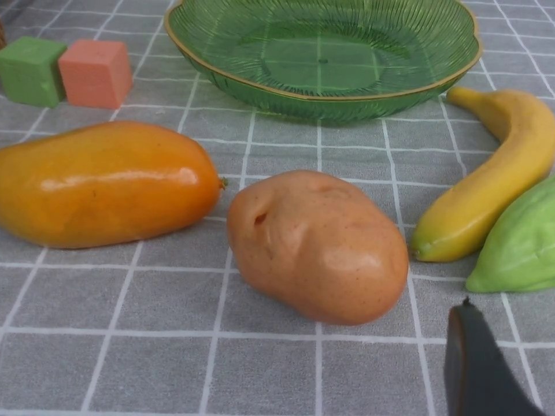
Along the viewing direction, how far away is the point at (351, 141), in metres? 0.366
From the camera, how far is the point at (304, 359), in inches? 9.4
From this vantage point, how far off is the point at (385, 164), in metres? 0.347
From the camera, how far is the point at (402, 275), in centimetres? 22.6
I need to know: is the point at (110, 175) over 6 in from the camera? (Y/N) Y
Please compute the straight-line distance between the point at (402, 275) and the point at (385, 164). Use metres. 0.135
